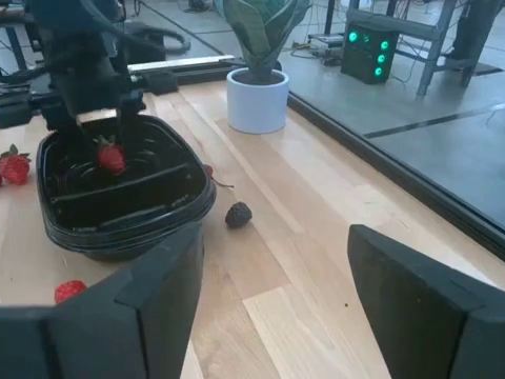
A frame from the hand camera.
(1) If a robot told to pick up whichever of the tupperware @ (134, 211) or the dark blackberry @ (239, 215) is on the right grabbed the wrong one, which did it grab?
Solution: the tupperware
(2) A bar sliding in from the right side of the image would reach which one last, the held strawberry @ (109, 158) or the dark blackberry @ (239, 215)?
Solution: the held strawberry
